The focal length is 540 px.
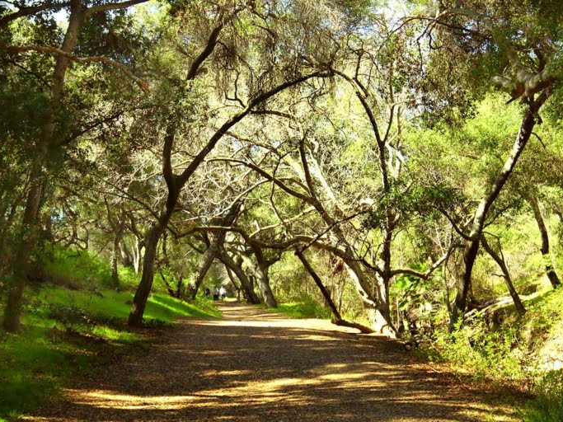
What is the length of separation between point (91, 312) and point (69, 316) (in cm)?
271

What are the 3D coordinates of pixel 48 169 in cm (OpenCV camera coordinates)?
(-368, -66, 850)

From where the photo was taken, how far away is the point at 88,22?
37.5 ft

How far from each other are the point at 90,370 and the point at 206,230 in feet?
22.6

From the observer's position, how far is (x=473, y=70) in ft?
33.7

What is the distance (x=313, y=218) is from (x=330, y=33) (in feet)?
35.1

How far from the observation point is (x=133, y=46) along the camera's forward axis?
11.8 metres

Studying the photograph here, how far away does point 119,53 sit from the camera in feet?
38.9

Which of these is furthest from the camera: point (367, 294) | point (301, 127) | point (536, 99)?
point (367, 294)

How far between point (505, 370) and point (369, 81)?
820 centimetres

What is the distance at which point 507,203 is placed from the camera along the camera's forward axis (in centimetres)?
1364

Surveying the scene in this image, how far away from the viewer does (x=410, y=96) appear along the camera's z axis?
12372 mm

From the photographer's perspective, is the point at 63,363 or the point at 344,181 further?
the point at 344,181

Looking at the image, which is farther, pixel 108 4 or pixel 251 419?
pixel 108 4

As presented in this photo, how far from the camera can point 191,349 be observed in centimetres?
1283

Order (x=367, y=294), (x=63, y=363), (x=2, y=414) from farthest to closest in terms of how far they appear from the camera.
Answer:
(x=367, y=294)
(x=63, y=363)
(x=2, y=414)

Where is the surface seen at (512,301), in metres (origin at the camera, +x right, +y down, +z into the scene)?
(8.28, 3.24, 19.11)

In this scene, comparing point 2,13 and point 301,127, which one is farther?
point 301,127

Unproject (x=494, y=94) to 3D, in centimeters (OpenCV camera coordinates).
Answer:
(563, -308, 1404)

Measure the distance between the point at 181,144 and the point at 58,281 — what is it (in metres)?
5.54

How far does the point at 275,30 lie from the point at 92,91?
161 inches

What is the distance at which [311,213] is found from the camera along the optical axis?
64.6ft

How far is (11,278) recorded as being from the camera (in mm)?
7741
